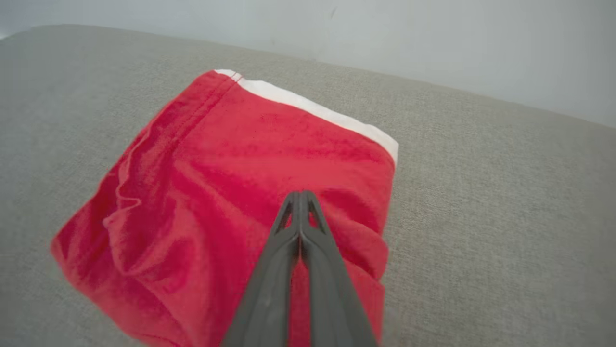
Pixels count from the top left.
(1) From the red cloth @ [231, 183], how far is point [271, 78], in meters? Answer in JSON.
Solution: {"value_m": 0.171}
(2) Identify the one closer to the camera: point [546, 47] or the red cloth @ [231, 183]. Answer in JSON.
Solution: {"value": "red cloth @ [231, 183]"}
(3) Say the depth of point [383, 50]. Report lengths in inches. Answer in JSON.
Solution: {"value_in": 16.5}
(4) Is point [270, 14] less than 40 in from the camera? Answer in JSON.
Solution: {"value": true}
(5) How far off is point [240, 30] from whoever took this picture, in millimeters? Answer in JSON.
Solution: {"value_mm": 455}
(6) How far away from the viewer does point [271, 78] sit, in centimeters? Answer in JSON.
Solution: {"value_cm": 28.3}
